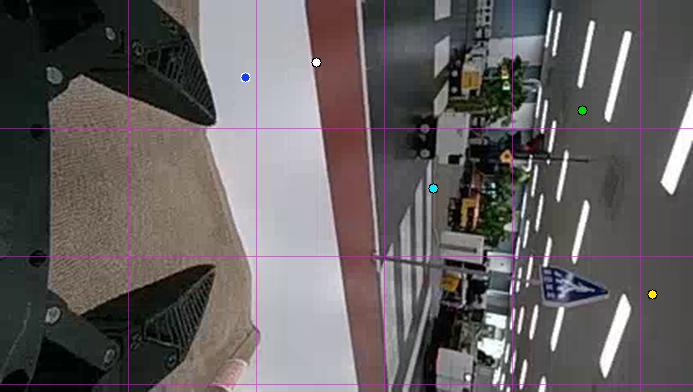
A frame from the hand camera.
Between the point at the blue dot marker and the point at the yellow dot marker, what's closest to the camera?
The point at the blue dot marker
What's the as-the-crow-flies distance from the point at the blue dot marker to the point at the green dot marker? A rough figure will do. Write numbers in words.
Eight hundred thirty centimetres
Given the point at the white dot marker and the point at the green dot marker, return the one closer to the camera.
The point at the white dot marker
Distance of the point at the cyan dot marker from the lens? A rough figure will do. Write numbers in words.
Seven hundred eight centimetres
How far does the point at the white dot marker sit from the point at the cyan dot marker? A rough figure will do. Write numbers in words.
Five hundred thirty-two centimetres
